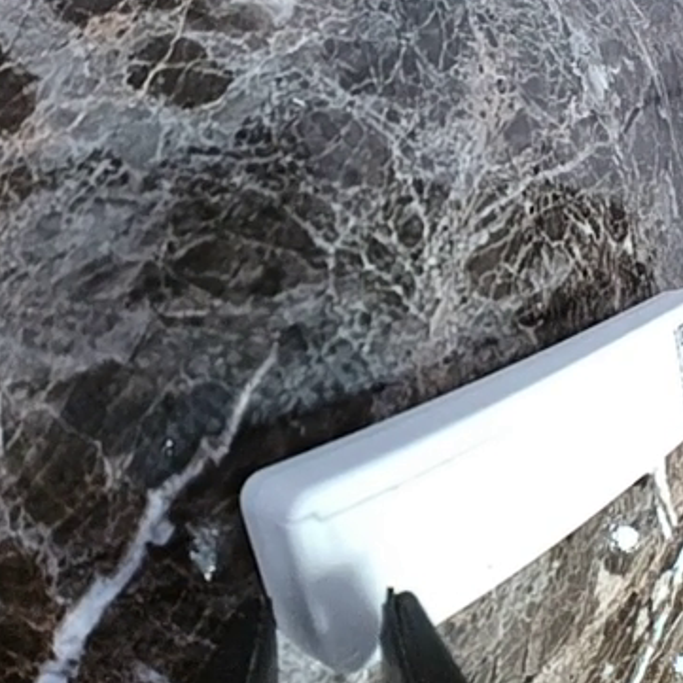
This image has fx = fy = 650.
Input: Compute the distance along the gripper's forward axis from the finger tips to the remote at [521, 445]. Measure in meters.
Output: The forward distance from the fingertips along the approach axis to the remote at [521, 445] is 0.030 m.
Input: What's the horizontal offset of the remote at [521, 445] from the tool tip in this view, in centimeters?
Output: Measured sideways from the fingers, the position of the remote at [521, 445] is 3.6 cm right.
